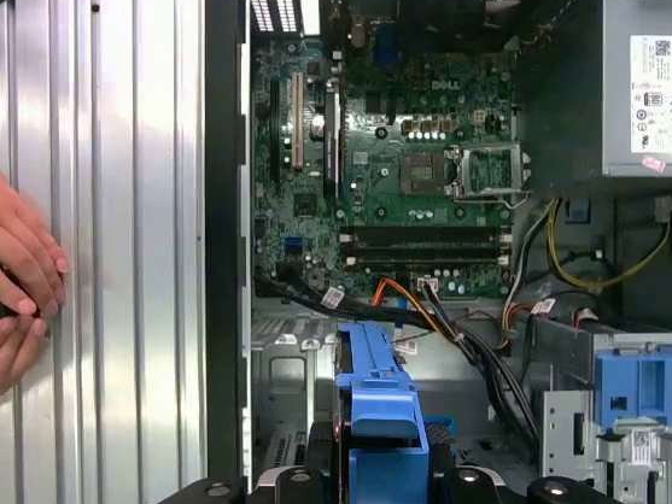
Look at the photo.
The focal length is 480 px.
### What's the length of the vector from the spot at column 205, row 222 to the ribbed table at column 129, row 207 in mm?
My estimate is 216 mm.

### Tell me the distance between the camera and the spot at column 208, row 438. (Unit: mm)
Close to 294 mm.

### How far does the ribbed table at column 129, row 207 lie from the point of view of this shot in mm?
About 471 mm from the camera.

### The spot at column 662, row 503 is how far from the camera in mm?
Estimated at 310 mm.

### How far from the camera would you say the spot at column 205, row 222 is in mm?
Maybe 294 mm.

